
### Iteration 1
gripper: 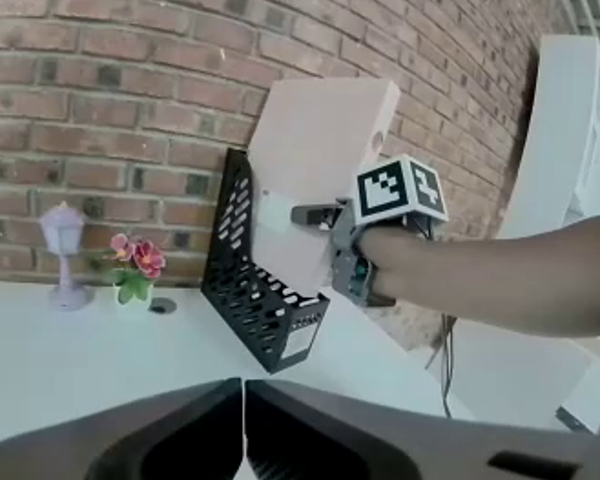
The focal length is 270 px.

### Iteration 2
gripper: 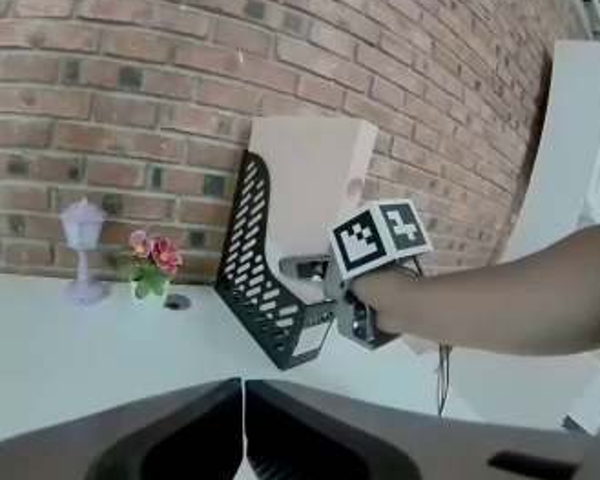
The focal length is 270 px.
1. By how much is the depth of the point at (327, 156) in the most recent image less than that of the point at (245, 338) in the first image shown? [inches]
3.0 in
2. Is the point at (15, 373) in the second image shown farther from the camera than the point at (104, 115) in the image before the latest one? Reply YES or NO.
NO
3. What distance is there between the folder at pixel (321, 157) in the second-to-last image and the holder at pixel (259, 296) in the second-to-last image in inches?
~9.3 in
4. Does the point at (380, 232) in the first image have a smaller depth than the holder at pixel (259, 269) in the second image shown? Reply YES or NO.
YES
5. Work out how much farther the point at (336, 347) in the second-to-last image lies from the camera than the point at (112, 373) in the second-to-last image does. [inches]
~9.1 in
